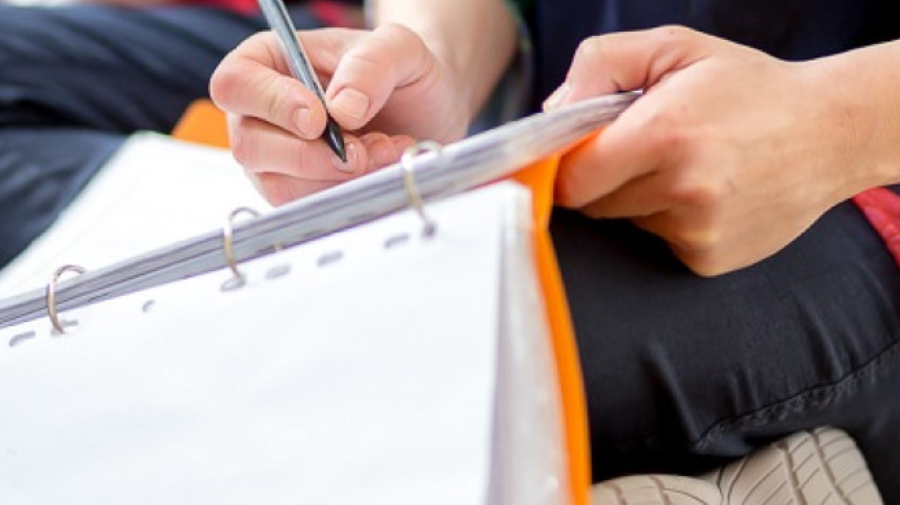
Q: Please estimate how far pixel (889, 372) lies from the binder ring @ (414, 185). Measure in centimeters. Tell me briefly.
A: About 36.5 centimetres apart.
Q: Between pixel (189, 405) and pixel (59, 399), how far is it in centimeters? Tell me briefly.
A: Estimated: 6.5 centimetres.
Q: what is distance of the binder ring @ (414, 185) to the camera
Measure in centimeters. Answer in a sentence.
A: It's 92.7 centimetres away.
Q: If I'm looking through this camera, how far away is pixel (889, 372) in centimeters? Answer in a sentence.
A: Its depth is about 120.3 centimetres.
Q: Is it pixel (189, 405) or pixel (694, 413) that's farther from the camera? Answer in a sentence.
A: Pixel (694, 413) is further.
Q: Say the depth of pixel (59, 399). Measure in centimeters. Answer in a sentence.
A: That's 99.5 centimetres.
